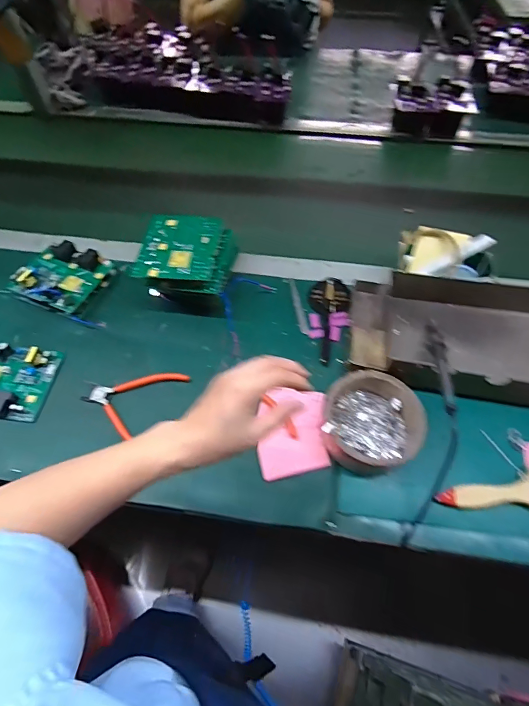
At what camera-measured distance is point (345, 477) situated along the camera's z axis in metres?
0.502

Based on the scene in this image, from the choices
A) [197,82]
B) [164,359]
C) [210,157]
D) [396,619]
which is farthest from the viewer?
[396,619]

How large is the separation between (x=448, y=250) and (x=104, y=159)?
3.007ft

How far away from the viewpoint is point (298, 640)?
40.70 inches

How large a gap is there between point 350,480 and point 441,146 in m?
0.867

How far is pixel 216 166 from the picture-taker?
1.032 metres

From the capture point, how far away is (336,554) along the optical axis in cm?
119.8

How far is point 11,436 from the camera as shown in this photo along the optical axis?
21.02 inches

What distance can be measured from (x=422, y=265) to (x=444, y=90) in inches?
21.34

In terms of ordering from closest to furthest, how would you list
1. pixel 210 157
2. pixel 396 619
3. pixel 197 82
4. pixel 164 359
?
pixel 164 359 → pixel 197 82 → pixel 210 157 → pixel 396 619

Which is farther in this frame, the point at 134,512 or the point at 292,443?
the point at 134,512

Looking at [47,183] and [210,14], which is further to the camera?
[210,14]

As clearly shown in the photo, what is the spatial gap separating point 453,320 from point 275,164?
58.2 centimetres

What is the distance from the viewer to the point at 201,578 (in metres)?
1.045

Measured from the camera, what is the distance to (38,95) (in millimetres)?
931

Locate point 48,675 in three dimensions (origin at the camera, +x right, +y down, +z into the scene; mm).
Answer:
(-87, 130, 158)

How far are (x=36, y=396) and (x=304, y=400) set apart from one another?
383mm

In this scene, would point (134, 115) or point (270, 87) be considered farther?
point (134, 115)

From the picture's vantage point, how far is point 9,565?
0.225 m

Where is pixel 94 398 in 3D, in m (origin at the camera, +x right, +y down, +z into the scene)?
(-0.241, 0.065, 0.556)

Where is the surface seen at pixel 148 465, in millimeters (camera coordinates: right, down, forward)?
(-89, 87, 304)

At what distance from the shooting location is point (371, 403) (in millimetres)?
540

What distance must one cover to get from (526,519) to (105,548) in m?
1.023
